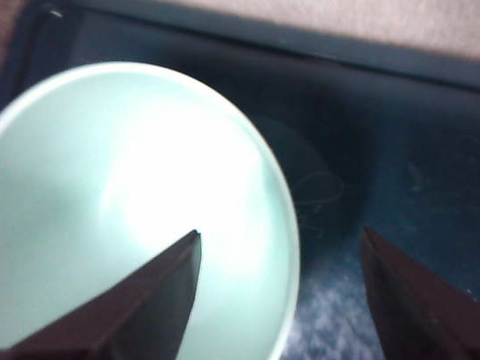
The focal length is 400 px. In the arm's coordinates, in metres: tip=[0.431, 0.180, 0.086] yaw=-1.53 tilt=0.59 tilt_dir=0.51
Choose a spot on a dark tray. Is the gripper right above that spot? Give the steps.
Dark tray: at (426, 147)
Where the gripper would land: (282, 242)
Gap right in the image: about 0.045 m
Gap up in the image: about 0.035 m
Image right, in the arm's axes = (cos(yaw), sin(yaw)) = (cos(-1.53), sin(-1.53)) = (0.041, -0.999)
Image up, in the arm's axes = (-sin(yaw), cos(yaw)) = (0.999, 0.041)
Move = gap right * image right + gap up * image up = 0.045 * (0.041, -0.999) + 0.035 * (0.999, 0.041) = (0.037, -0.044) m
Target = tip + move = (0.431, 0.180) + (0.037, -0.044) = (0.468, 0.136) m
Length of the move = sqrt(0.037^2 + (-0.044)^2) = 0.057 m
Lined up (within 0.02 m)? 0.057 >= 0.02, so no
